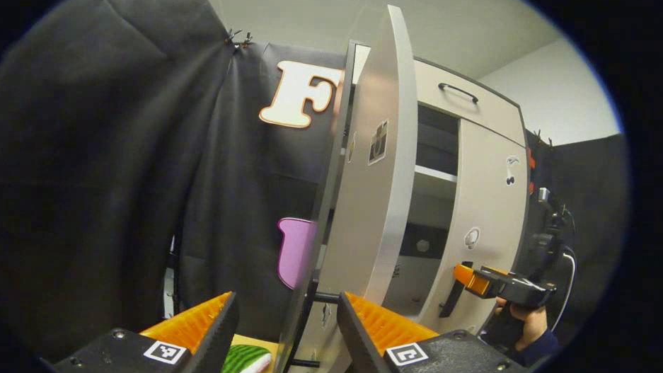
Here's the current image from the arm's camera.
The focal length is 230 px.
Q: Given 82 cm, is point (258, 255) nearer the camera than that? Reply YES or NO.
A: YES
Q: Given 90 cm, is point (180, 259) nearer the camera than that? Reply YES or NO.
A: YES
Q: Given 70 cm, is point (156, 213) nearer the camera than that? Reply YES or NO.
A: YES
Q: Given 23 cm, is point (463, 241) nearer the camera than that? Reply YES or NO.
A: NO
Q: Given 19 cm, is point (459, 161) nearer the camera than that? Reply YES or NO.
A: NO
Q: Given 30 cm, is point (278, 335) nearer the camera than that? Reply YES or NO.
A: NO
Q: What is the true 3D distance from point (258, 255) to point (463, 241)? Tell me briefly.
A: They're about 57.7 cm apart.
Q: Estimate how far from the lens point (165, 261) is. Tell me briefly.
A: It's about 45.2 cm away.
